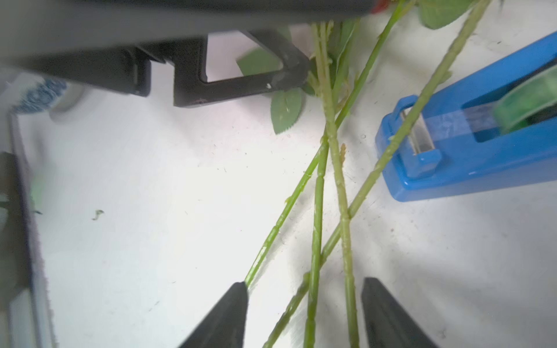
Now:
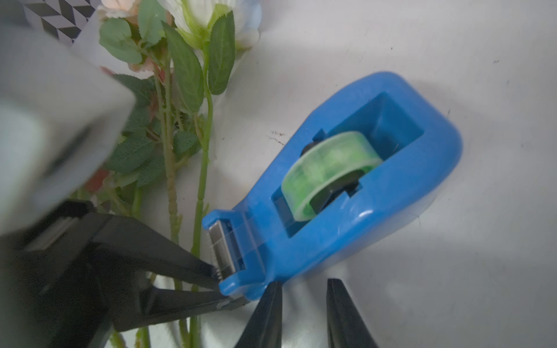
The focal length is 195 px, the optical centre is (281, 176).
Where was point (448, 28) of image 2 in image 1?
out of view
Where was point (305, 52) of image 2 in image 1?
out of view
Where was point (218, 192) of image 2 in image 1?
[388, 77]
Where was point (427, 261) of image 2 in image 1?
out of view
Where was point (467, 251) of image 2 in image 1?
out of view
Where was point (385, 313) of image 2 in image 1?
out of view
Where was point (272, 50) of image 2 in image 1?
out of view
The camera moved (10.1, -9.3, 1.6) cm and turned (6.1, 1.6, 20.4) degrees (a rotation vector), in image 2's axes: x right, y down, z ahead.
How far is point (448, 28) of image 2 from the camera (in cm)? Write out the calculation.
In image 1: out of view, so can't triangulate
Depth by eye: about 12.7 cm
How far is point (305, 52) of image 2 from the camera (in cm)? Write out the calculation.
In image 1: out of view, so can't triangulate
Depth by eye: about 16.3 cm
